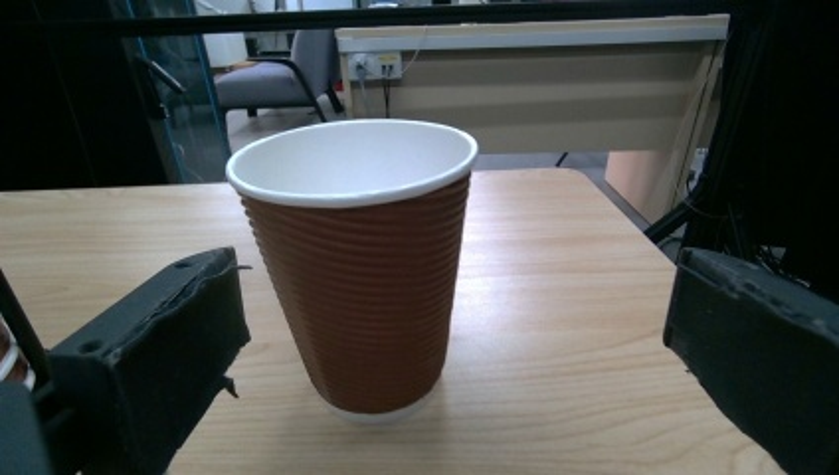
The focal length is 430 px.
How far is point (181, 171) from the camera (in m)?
1.533
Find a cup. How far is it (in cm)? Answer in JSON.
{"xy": [359, 268], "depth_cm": 13.3}
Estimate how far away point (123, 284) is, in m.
0.283
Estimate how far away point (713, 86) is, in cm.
136.6
